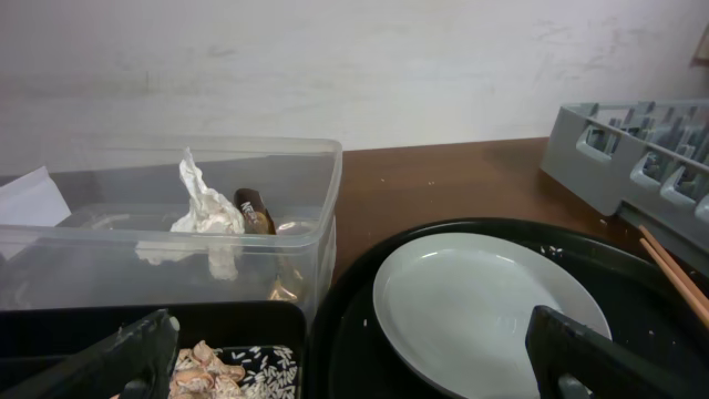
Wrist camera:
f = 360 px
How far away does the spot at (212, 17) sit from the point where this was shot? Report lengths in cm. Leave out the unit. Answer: 50
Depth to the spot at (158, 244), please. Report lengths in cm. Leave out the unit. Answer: 24
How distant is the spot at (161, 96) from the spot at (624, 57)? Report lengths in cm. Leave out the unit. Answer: 81
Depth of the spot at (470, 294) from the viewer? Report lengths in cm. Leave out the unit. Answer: 33
